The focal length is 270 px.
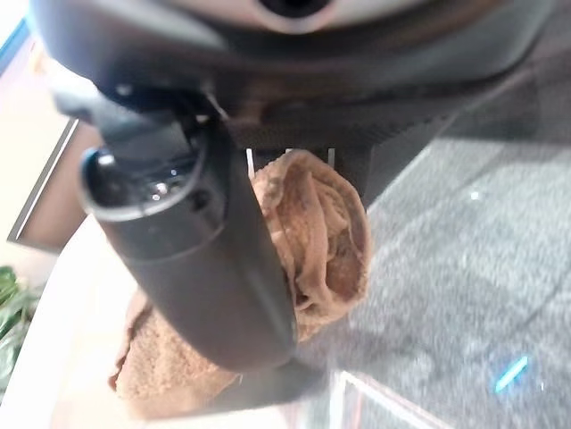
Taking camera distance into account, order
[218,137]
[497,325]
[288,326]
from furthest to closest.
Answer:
[497,325]
[288,326]
[218,137]

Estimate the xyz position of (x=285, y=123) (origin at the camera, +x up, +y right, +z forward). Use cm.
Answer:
(2.4, 0.0, 6.6)

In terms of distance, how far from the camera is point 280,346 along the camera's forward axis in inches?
3.53

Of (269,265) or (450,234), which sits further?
(450,234)

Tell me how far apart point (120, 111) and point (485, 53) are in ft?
0.228

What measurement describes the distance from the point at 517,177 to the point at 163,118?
517mm

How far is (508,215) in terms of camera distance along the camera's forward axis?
403mm

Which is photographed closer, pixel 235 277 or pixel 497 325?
pixel 235 277

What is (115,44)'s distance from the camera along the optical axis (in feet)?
0.147

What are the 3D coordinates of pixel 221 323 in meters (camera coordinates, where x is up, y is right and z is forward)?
(-0.030, -0.018, 0.080)

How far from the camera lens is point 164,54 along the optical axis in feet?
0.152

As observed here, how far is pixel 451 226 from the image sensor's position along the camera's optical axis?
456mm

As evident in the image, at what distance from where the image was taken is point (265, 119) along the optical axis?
0.211ft

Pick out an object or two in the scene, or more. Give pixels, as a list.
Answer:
- cloth [325, 241]

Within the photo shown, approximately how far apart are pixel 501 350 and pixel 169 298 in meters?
0.472

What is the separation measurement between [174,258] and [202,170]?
0.072 ft

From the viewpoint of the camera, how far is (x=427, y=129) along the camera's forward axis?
0.256ft

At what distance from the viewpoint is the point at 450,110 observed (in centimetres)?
6.1
